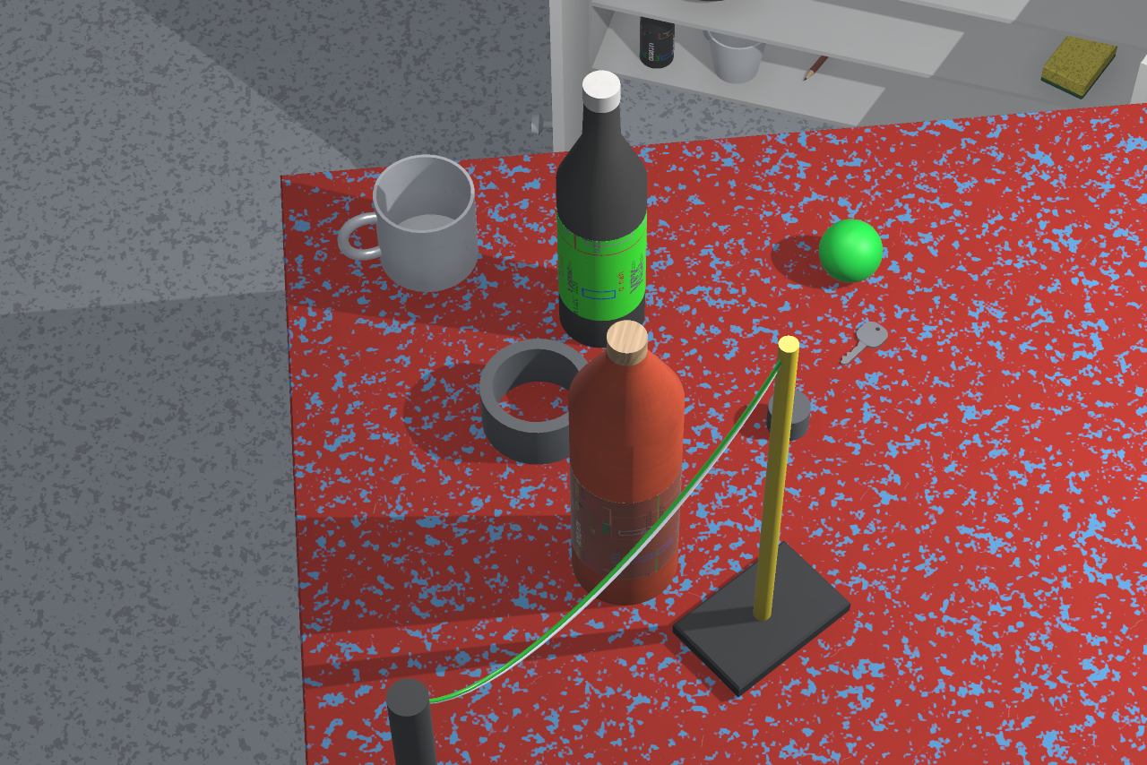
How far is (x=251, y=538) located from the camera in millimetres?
3183

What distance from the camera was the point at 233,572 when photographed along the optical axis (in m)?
3.154

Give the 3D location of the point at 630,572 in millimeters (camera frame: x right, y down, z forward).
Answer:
(46, 153, 2023)

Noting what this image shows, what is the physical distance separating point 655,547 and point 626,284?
10.30 inches

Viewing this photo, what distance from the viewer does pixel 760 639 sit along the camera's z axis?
2.028 metres

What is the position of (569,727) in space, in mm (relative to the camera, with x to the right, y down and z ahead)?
(-3, 274, 2000)

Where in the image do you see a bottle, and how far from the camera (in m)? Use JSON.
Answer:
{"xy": [625, 467], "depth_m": 1.897}

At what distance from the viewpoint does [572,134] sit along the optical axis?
3273mm

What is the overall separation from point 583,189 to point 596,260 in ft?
0.264

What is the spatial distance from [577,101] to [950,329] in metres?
1.230

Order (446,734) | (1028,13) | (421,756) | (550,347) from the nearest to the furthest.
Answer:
1. (421,756)
2. (446,734)
3. (550,347)
4. (1028,13)

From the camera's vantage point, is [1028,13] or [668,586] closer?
[668,586]

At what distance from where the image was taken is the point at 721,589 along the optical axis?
205.5 cm

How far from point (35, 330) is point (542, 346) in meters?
1.403

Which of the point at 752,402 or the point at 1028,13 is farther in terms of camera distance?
the point at 1028,13

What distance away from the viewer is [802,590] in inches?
80.84

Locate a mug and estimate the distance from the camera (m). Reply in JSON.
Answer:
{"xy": [420, 224], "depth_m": 2.294}

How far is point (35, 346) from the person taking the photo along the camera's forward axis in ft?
11.028

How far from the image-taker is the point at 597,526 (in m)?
1.977
